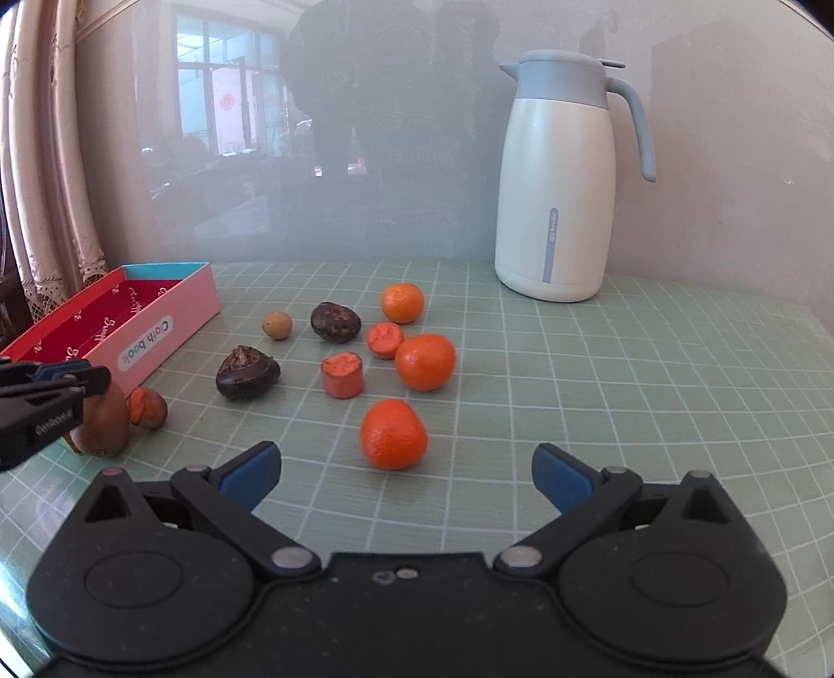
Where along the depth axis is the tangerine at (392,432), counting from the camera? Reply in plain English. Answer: The scene depth at the tangerine at (392,432) is 210 millimetres.
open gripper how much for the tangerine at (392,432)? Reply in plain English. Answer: Width-wise, the tangerine at (392,432) comes in at 37 millimetres.
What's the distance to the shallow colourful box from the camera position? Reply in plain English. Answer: The z-distance from the camera to the shallow colourful box is 294 millimetres.
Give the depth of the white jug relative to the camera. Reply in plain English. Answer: The white jug has a depth from the camera of 327 millimetres.
